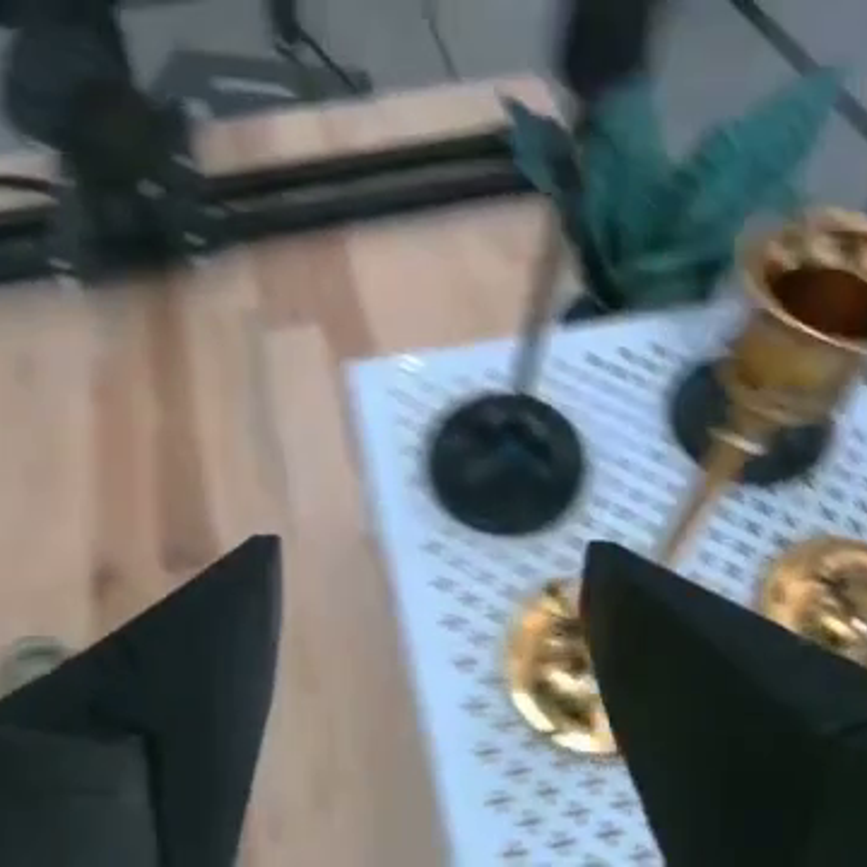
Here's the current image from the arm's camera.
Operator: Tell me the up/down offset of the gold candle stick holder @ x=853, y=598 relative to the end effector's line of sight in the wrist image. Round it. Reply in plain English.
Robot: 10 cm down in the wrist view.
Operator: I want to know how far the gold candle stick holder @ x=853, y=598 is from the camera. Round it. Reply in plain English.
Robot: Depth: 28 cm.
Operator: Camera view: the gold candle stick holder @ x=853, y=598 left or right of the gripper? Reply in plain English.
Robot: Looks like right.
